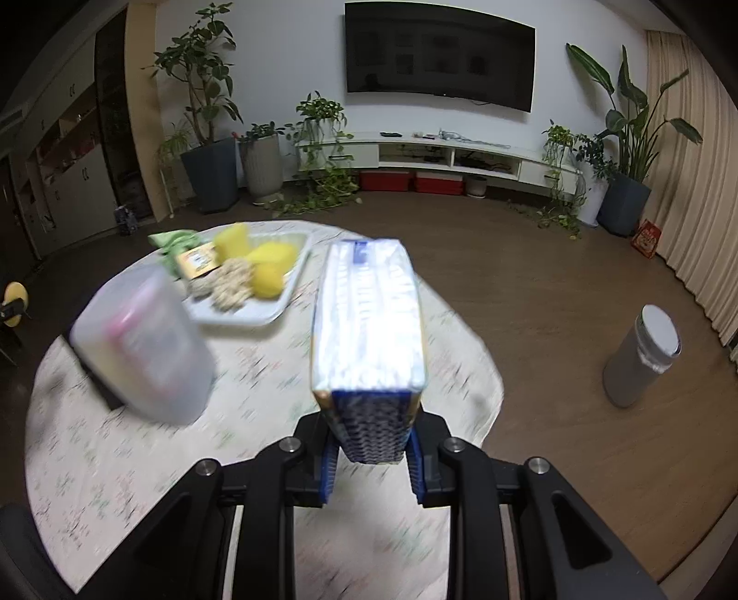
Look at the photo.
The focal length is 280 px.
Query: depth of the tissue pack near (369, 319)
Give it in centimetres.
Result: 6.2 cm.
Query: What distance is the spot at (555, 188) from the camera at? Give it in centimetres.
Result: 154.9 cm.
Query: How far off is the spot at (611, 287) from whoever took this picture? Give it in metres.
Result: 1.124 m.
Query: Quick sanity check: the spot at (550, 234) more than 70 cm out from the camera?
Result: Yes.
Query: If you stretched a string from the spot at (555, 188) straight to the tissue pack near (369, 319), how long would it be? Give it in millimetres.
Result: 2213 mm.
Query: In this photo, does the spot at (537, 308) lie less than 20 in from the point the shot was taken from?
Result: No.
